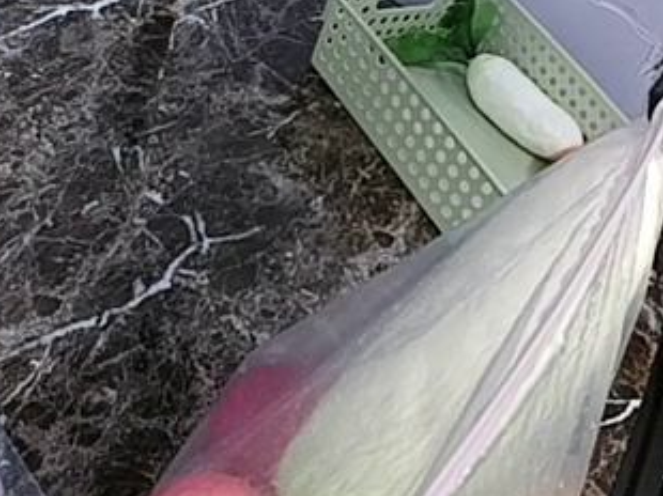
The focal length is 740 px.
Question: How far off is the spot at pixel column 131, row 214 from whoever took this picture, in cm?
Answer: Around 47.7 centimetres.

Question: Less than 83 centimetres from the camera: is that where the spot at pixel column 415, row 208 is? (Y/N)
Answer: Y

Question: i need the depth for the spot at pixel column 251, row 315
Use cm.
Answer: Depth: 46.5 centimetres.

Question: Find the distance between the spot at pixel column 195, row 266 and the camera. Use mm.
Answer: 472 millimetres, roughly.

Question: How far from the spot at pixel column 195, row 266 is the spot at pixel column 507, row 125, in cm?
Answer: That's roughly 32.9 centimetres.

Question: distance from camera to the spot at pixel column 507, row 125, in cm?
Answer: Looks like 64.9 centimetres.

